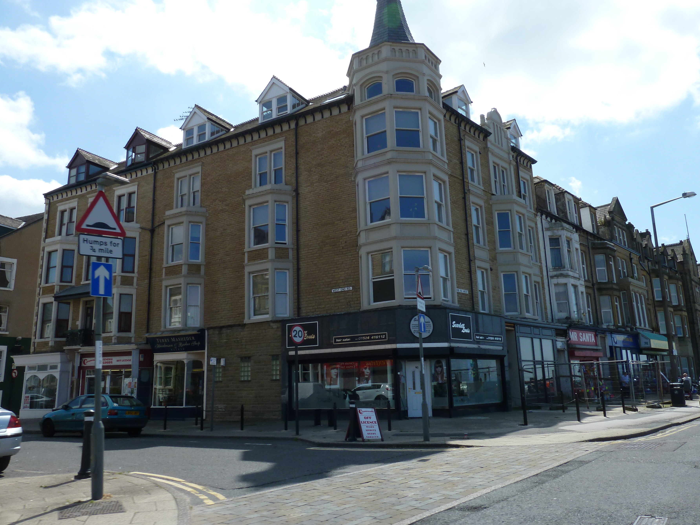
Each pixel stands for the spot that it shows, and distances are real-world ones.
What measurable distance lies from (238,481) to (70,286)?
2707 centimetres

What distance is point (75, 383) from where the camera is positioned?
1195 inches

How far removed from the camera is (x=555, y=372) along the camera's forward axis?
86.5ft

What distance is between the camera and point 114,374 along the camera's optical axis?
94.3 feet

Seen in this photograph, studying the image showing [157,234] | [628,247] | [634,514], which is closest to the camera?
[634,514]

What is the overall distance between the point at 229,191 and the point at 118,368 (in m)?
10.7

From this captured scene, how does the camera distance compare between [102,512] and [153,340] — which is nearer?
[102,512]

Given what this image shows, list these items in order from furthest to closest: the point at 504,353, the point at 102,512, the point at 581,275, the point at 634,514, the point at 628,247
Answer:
the point at 628,247, the point at 581,275, the point at 504,353, the point at 102,512, the point at 634,514

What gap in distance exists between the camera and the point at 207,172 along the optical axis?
28.4 m

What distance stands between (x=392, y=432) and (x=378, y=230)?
8.43m

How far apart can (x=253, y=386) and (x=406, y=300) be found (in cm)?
809

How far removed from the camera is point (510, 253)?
27295 millimetres

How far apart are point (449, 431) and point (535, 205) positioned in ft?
65.4

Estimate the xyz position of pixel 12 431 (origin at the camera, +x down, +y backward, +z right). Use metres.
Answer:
(3.11, -10.26, -6.21)

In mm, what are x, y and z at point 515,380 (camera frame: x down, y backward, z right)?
(5407, -25607, 7588)

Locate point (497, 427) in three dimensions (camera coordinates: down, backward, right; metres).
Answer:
(5.04, -17.12, 4.52)

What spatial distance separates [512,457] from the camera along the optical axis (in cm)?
1057

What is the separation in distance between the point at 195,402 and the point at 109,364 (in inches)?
237

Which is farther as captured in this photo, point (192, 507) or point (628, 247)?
point (628, 247)

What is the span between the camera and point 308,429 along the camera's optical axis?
18623 millimetres

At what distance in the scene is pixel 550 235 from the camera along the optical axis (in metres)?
33.7

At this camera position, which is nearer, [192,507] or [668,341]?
[192,507]

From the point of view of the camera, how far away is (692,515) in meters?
5.69
